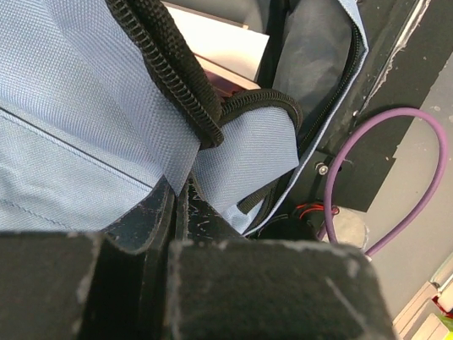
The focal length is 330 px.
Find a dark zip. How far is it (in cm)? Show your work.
Location: (182, 90)
Edge pixels: (133, 41), (169, 17)
Apparent size = sqrt((169 - 133)^2 + (41 - 17)^2) = 43 px
Real size ≈ 1.5 cm
Distance = focal length * real size / apparent size = 330 * 1.5 / 43 = 11.5 cm
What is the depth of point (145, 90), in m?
0.128
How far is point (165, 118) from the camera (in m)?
0.129
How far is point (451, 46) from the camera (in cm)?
29.8
